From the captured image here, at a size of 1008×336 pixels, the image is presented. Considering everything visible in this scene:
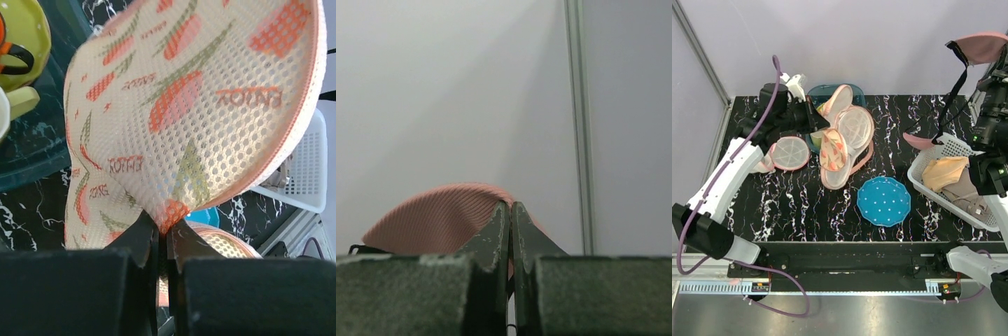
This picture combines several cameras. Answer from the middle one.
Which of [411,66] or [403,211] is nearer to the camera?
[403,211]

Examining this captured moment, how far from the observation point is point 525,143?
671 mm

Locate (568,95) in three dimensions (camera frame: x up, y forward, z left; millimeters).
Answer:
(180, 676, -161)

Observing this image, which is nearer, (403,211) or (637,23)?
(403,211)

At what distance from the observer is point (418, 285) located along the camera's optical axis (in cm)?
3.2

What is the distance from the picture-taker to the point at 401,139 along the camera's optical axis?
0.602m

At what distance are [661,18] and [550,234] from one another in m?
0.533

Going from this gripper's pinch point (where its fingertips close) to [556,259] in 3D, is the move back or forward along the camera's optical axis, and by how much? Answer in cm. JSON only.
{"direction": "back", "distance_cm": 11.6}

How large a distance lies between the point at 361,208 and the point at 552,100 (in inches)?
19.83

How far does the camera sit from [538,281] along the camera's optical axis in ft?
0.106

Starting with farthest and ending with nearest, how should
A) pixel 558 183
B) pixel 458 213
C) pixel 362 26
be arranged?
pixel 558 183 → pixel 362 26 → pixel 458 213

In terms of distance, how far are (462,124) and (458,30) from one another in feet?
0.654

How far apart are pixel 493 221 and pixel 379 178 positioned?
561 mm

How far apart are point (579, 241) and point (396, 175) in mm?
507

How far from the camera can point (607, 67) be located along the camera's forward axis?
0.579 meters

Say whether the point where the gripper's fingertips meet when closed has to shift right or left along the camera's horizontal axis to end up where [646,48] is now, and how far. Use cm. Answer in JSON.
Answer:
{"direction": "right", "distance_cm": 25.0}

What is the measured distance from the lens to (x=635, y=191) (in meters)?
0.545

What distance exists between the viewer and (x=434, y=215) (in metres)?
0.151

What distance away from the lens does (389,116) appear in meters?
0.588

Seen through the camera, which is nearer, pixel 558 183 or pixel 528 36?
pixel 528 36

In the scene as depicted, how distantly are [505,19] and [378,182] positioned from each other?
17.95 inches

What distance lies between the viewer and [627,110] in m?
0.541

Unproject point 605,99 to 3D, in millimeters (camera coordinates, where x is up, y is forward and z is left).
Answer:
(153, 606, -228)

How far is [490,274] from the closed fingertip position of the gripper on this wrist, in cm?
10.6

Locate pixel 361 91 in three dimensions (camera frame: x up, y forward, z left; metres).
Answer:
(0.155, 0.568, 0.291)

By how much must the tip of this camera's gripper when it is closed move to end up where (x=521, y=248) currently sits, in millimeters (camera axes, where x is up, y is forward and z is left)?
(-4, -65, -2)

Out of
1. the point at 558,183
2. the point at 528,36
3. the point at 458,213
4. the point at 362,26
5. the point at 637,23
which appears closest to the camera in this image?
the point at 458,213
